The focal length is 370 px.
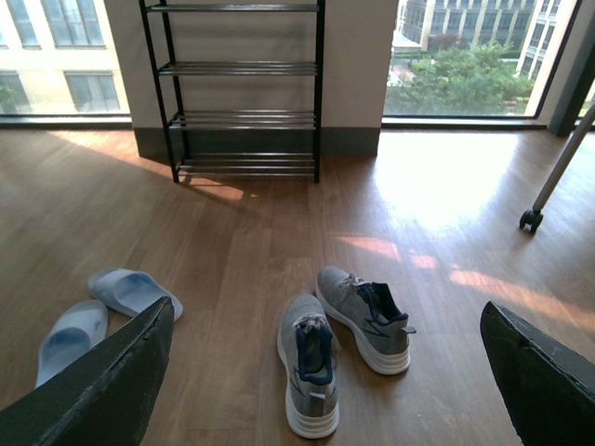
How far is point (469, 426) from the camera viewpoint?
0.577 m

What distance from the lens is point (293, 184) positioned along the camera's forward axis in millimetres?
1274

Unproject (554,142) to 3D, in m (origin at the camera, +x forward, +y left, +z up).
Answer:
(1.644, -1.152, 0.381)

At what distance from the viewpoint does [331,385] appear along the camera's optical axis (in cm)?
53.2

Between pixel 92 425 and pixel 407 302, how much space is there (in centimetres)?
78.5

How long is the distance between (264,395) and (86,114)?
1639 mm

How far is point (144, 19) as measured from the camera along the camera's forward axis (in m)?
1.080

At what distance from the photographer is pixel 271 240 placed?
98.5 centimetres

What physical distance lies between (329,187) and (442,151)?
0.592 metres

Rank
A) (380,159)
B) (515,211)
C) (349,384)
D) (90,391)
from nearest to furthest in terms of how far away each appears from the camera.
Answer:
(90,391), (349,384), (515,211), (380,159)

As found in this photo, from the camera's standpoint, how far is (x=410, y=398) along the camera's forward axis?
620 mm

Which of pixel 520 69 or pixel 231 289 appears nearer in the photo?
pixel 231 289

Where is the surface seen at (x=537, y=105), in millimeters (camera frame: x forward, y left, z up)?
(1729, -1132, 576)

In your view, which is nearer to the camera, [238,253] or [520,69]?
[238,253]

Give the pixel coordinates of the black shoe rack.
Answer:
(243, 93)

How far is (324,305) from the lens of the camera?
2.452 feet

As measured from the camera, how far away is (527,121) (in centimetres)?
175.7

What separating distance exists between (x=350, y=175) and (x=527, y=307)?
0.725 m
